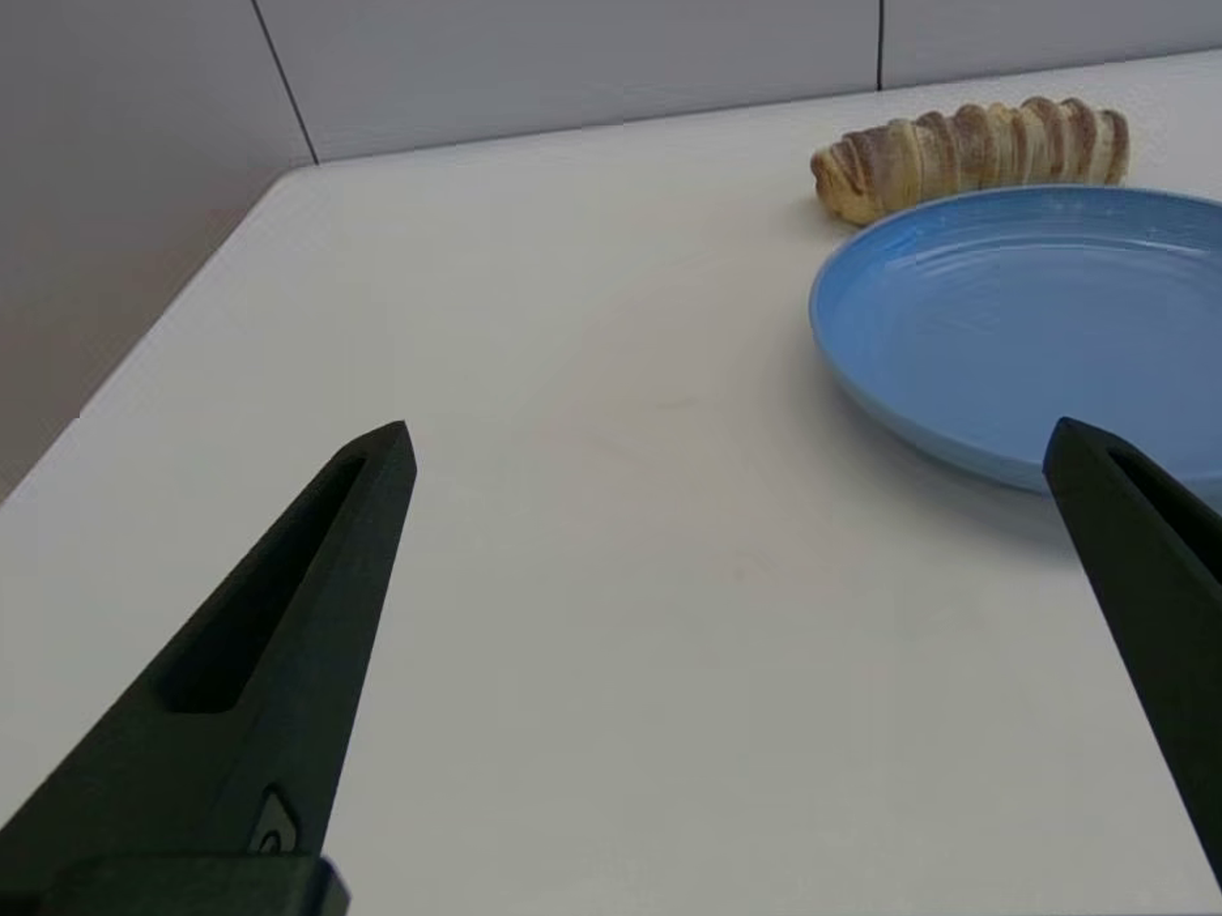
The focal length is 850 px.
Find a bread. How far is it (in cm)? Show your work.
Pixel: (901, 165)
Endpoints: (815, 180), (1126, 130)
Apparent span = √((1126 − 815)² + (180 − 130)²) = 315 px
True span ≈ 14.8 cm
Depth = focal length × true span ÷ apparent span = 850 × 14.8 ÷ 315 = 39.9 cm
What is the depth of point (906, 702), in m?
0.224
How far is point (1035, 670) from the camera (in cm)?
22.6
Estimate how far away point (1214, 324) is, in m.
0.319
